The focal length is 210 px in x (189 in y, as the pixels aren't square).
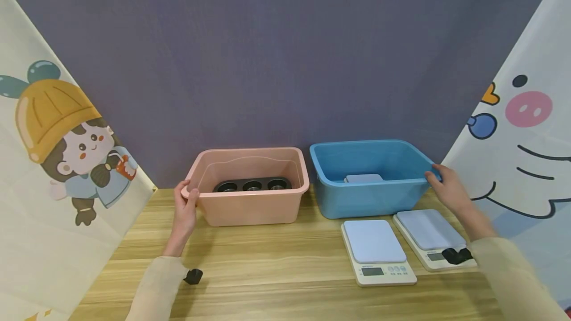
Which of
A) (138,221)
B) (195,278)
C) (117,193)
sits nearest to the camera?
(195,278)

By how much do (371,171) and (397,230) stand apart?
0.240 m

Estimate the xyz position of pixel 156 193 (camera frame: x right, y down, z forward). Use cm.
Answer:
(-44.9, 13.1, 73.9)

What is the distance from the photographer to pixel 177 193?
496 millimetres

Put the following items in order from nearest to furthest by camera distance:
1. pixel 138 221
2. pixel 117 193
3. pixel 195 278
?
pixel 195 278, pixel 117 193, pixel 138 221

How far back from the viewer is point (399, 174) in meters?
0.738

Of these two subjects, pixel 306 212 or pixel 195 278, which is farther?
pixel 306 212

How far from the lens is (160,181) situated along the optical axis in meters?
0.714

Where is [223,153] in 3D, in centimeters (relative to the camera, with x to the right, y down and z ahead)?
(-18.2, -2.3, 63.8)

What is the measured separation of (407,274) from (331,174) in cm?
37.3

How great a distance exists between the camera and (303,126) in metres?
0.631

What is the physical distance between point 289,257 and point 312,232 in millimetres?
105

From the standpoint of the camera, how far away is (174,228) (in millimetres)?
465

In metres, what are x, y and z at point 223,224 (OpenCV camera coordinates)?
(-0.174, 0.207, 0.604)

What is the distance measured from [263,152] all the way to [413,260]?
511 mm

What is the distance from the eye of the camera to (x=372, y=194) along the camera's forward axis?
22.77 inches

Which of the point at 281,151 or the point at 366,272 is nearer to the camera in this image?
the point at 366,272

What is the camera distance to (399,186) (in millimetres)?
554

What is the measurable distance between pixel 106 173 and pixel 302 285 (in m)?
0.575

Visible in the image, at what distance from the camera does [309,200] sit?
71.3 centimetres

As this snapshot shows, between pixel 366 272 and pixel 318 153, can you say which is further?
pixel 318 153

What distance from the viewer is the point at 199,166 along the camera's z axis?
605 millimetres

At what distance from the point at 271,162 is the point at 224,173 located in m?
0.159
